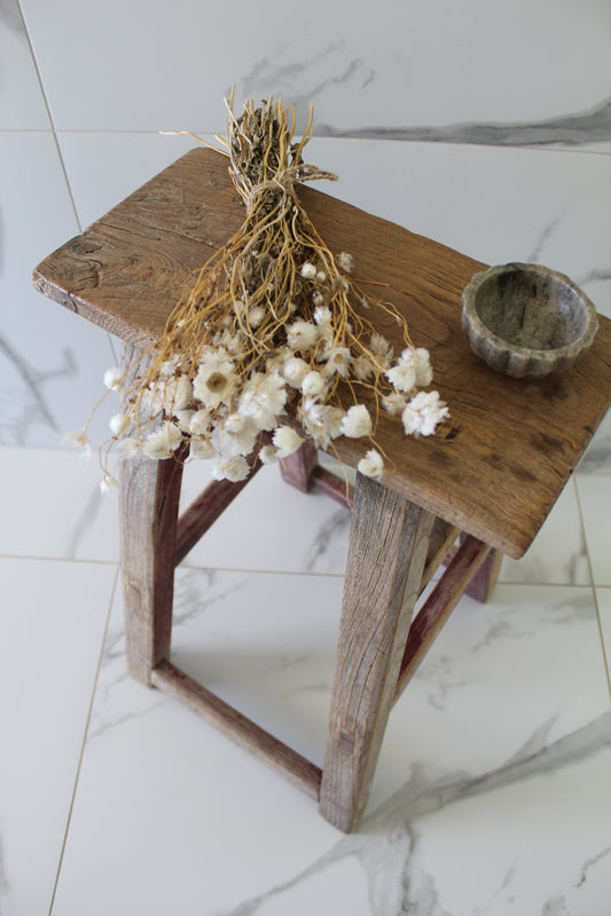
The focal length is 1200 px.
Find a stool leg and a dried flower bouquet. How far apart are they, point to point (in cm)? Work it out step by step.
Stool leg: pixel (371, 642), depth ≈ 99.3 cm
Dried flower bouquet: pixel (268, 333), depth ≈ 86.6 cm
Offset in the image plane ≈ 25.7 cm
Depth offset = 99.3 − 86.6 = 12.7 cm
Straight-line distance = √(offset in the image plane² + depth offset²) = √(25.7² + 12.7²) = 28.7 cm
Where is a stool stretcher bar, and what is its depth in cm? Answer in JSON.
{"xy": [237, 728], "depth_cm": 120.0}
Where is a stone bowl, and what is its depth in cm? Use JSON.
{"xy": [526, 320], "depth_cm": 91.4}
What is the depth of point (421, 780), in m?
1.246
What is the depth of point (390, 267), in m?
0.964
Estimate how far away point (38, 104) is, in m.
1.150
